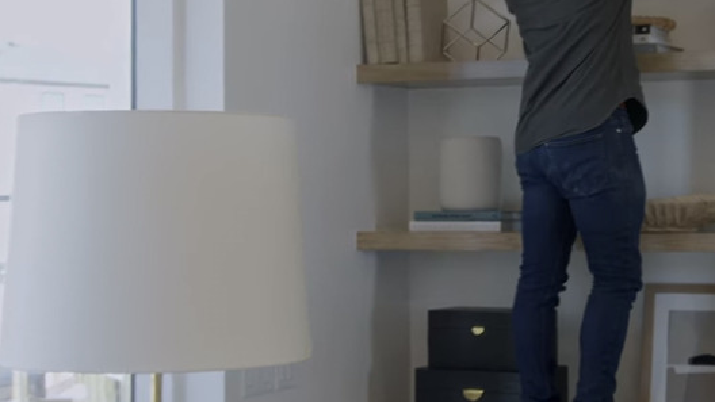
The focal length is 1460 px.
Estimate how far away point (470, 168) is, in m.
4.184
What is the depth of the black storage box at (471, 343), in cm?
407.0
